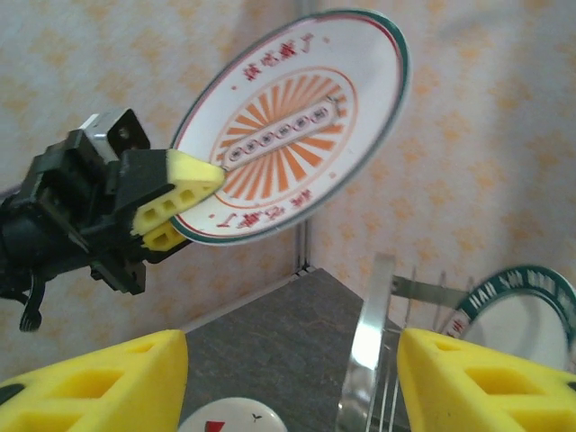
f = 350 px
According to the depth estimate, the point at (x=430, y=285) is 39.0 cm from the camera.
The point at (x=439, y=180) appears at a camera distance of 61.8 cm.
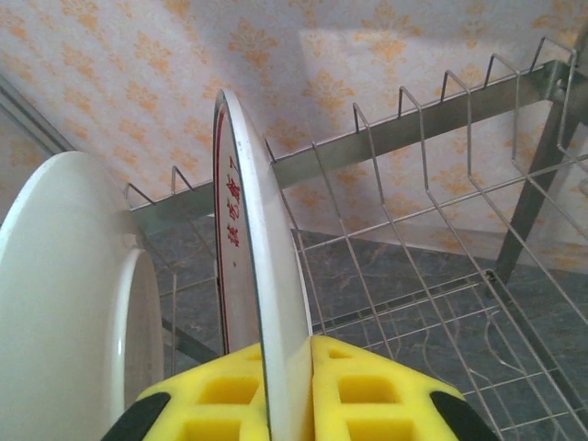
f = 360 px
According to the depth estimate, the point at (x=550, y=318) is 45.6 cm from the camera.
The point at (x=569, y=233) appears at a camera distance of 43.5 cm.
